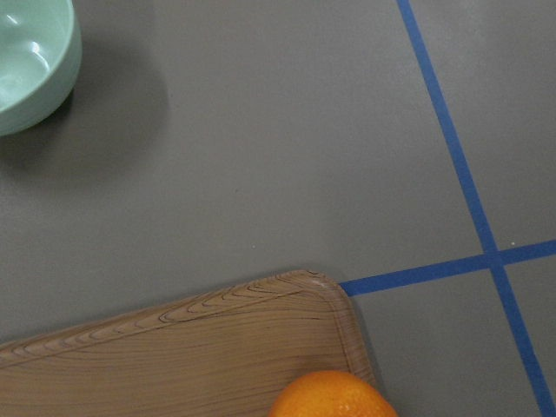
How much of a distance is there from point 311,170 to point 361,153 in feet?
0.130

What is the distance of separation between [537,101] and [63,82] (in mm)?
344

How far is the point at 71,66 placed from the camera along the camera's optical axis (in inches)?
10.44

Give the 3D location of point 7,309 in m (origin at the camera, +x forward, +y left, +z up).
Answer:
(0.259, 0.175, -0.064)

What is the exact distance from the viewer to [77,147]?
0.295 metres

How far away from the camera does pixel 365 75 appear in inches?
12.47

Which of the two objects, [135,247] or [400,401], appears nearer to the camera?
[400,401]

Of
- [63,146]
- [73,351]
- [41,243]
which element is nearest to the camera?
[73,351]

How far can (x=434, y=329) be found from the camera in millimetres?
258

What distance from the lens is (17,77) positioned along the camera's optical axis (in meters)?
0.300

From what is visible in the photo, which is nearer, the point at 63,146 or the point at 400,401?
the point at 400,401

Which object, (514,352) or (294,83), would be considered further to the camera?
(294,83)

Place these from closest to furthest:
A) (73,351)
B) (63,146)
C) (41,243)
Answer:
(73,351), (41,243), (63,146)

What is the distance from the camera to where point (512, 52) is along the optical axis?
1.067 ft

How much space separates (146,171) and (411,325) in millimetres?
209

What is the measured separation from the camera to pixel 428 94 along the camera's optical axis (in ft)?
1.024

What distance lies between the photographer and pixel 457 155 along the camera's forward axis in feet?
0.969

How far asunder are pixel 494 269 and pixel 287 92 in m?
0.194

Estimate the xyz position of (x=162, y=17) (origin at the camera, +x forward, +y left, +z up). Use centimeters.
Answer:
(33.1, 9.5, 15.9)

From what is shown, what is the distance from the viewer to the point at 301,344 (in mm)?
247

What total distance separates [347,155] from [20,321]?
0.245 m

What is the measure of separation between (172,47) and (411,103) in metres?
0.193

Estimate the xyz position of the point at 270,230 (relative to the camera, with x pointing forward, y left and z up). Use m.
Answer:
(0.277, 0.005, -0.014)
